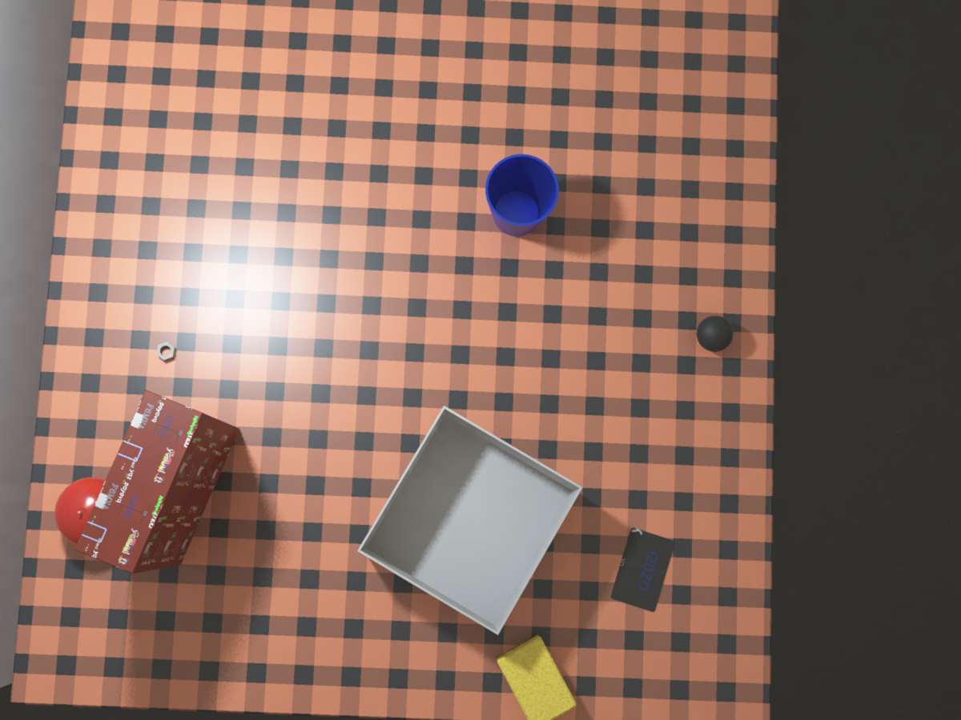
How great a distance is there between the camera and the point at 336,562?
1.39 metres

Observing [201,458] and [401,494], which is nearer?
[201,458]

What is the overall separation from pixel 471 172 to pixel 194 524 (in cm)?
52.5

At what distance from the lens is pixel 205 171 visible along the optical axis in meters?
1.45

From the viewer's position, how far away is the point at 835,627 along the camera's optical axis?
229.1 centimetres

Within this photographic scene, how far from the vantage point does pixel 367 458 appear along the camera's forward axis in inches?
55.49

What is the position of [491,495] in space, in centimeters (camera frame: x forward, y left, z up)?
(140.5, -1.3, -15.8)

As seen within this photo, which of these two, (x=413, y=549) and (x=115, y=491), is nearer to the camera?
(x=115, y=491)

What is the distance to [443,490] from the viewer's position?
4.607ft

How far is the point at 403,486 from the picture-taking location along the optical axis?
140.3 centimetres

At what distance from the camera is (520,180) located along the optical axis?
141.9cm

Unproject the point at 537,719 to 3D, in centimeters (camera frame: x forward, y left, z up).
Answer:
(134.4, -6.4, -40.0)

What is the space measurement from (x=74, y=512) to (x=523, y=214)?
0.61 m

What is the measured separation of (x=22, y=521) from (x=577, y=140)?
34.47 inches

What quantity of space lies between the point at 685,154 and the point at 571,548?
494 mm

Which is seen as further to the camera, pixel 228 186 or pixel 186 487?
pixel 228 186

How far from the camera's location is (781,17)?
244.4 centimetres
